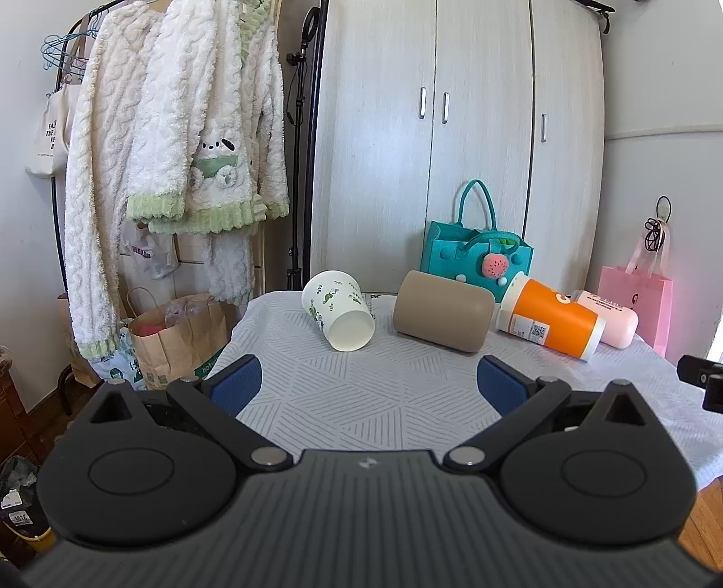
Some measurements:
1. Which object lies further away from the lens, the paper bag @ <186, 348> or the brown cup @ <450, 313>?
The paper bag.
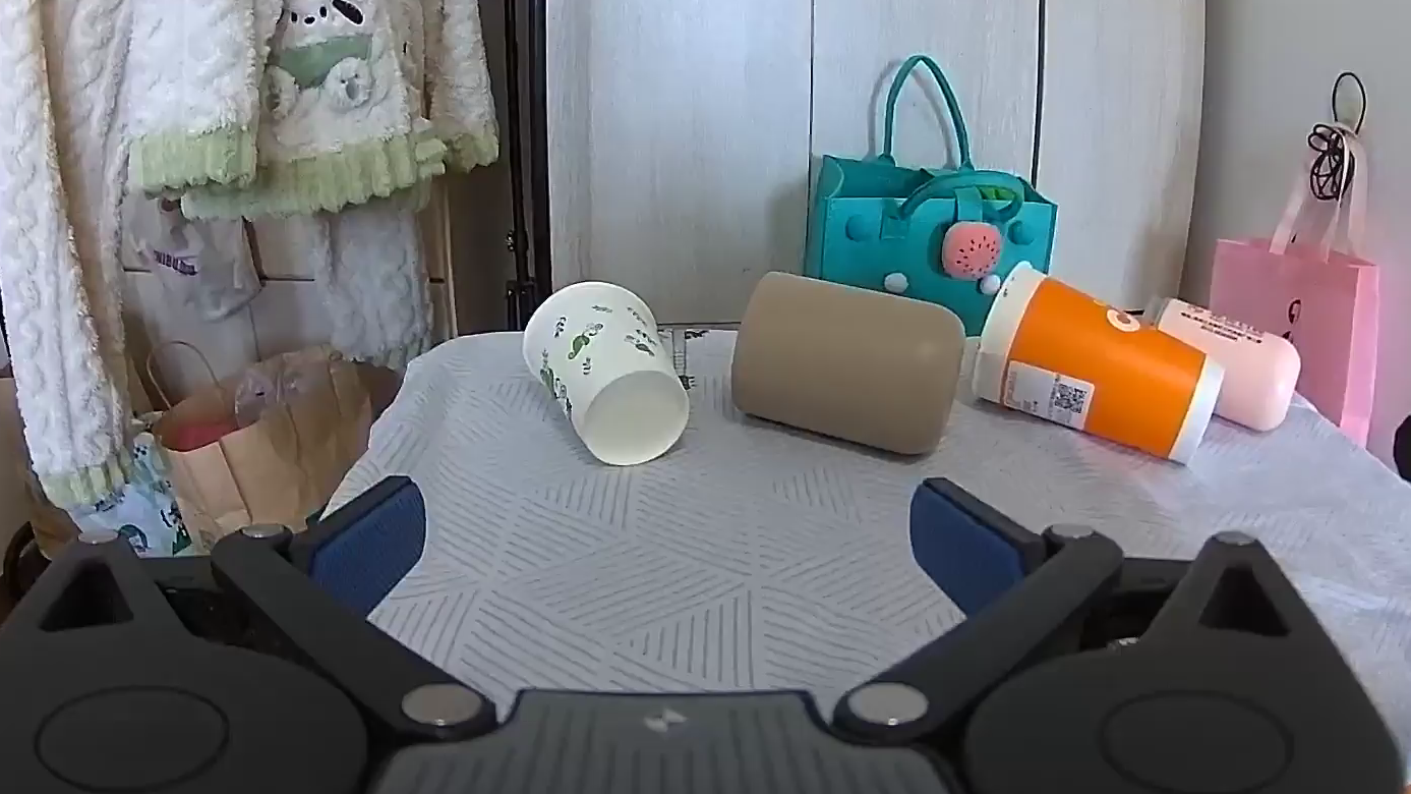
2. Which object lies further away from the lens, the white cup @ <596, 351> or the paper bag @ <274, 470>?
The paper bag.
